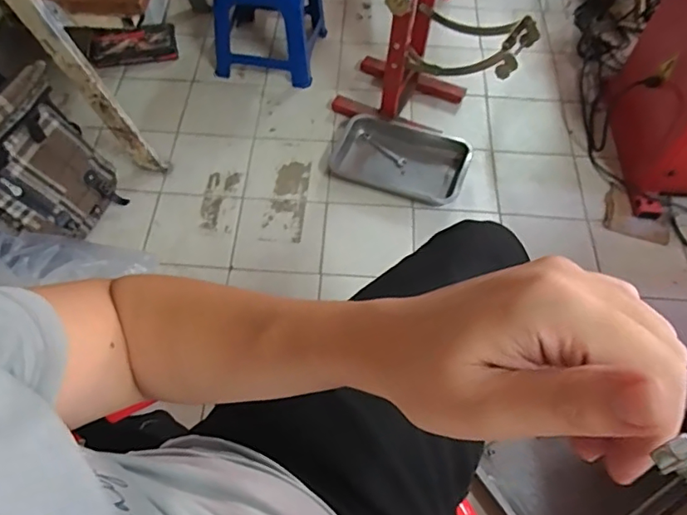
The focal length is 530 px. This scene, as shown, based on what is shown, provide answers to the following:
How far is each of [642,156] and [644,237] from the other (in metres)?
0.18

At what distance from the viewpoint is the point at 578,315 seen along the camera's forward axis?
6.58 inches

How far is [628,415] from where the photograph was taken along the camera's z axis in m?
0.14

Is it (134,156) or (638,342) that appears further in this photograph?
(134,156)

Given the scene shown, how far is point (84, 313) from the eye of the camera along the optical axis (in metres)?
0.31

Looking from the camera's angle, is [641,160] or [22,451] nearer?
[22,451]

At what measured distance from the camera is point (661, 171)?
1166 mm

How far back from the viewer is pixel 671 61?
3.711 ft

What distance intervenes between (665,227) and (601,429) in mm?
1208

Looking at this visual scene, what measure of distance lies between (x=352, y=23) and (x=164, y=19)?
0.53 meters

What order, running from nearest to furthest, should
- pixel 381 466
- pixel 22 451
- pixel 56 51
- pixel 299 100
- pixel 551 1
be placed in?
1. pixel 22 451
2. pixel 381 466
3. pixel 56 51
4. pixel 299 100
5. pixel 551 1

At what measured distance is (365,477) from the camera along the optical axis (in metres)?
0.40

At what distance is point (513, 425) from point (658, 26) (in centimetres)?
130.2

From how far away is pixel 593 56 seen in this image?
4.825 ft

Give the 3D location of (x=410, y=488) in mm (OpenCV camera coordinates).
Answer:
(52, 182, 403)

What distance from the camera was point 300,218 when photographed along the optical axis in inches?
47.46

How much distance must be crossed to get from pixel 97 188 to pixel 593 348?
114.9 centimetres

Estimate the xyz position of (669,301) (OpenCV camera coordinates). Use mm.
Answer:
(663, 96, 1114)

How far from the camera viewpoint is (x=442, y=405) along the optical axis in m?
0.19

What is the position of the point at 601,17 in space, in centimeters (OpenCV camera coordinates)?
(70.7, -65.5, 155.8)

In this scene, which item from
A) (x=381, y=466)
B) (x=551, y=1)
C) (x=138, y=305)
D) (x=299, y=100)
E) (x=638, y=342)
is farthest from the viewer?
(x=551, y=1)

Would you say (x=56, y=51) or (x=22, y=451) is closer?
(x=22, y=451)

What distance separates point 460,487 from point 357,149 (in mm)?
960
